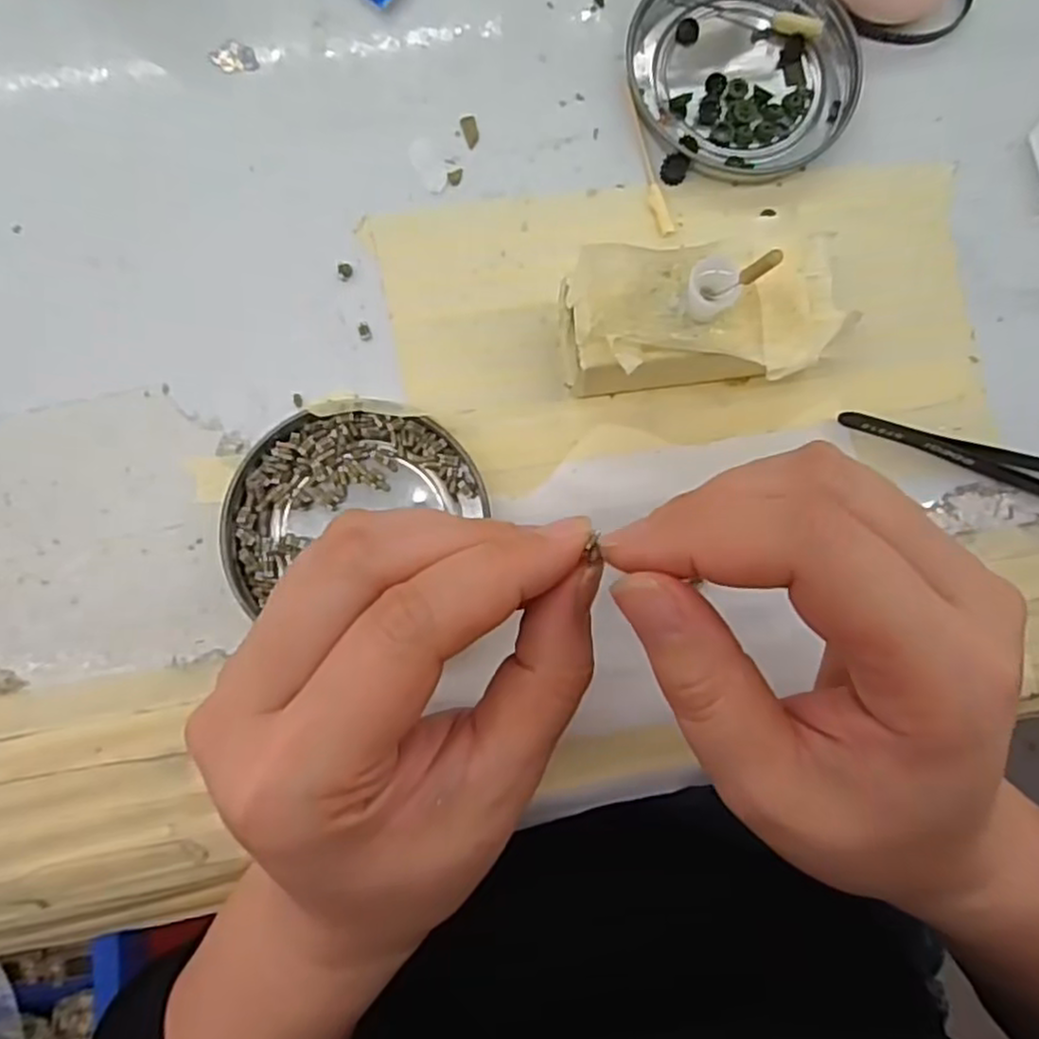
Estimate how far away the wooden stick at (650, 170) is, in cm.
25.3
